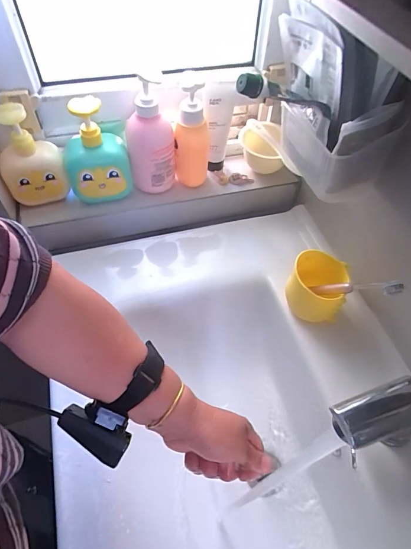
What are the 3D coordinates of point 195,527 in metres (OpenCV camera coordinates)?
(-0.014, 0.351, 0.487)

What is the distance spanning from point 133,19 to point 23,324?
379mm

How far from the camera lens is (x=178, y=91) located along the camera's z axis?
21.25 inches

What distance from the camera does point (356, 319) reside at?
21.55 inches

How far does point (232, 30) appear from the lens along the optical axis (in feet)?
1.595

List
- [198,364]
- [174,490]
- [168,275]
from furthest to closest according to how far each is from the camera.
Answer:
[168,275] > [198,364] > [174,490]

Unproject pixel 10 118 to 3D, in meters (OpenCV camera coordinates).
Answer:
(-0.273, -0.219, 0.492)

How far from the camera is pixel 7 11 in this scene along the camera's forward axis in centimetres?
44.2

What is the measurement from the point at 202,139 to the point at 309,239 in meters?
0.286

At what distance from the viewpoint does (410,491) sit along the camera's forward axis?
47.4 cm

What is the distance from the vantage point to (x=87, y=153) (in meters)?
0.550

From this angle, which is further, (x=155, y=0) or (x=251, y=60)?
(x=251, y=60)

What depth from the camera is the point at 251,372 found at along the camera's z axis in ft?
1.989

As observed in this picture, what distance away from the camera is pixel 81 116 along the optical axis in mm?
502

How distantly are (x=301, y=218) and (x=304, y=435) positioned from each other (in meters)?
0.397

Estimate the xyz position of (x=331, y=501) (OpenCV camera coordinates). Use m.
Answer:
(0.187, 0.337, 0.520)

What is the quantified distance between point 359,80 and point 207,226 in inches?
14.17

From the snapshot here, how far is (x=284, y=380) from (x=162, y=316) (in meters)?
0.234

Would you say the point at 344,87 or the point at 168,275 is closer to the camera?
the point at 344,87

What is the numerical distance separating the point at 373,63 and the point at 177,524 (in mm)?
604

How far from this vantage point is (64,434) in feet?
1.439

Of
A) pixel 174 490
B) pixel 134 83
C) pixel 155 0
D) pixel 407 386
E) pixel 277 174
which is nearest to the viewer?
pixel 407 386

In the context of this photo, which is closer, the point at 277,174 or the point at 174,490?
the point at 174,490
